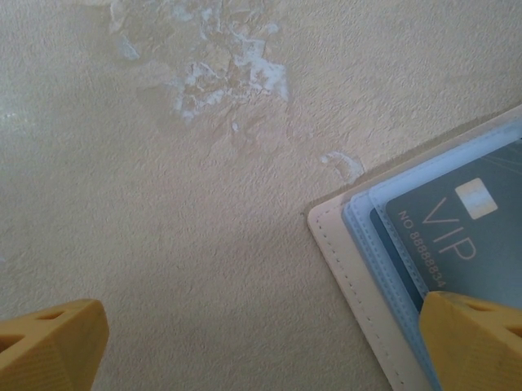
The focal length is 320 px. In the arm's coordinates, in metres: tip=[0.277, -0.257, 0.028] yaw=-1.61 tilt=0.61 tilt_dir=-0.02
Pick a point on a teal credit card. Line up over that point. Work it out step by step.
Teal credit card: pixel (457, 224)
Going straight down, the gripper lands at: (260, 301)
Offset right in the image ≈ 0.060 m
Offset up in the image ≈ 0.024 m
Image right, in the arm's axes = (cos(yaw), sin(yaw)) = (cos(-1.61), sin(-1.61)) = (-0.039, -0.999)
Image up, in the arm's axes = (-sin(yaw), cos(yaw)) = (0.999, -0.039)
Move = offset right × image right + offset up × image up = 0.060 × (-0.039, -0.999) + 0.024 × (0.999, -0.039) = (0.022, -0.061) m
Goal = tip + move = (0.277, -0.257) + (0.022, -0.061) = (0.299, -0.318) m
Length of the move = √(0.022² + (-0.061)²) = 0.065 m
Lined up already (within 0.02 m)? 0.065 ≥ 0.02, so no
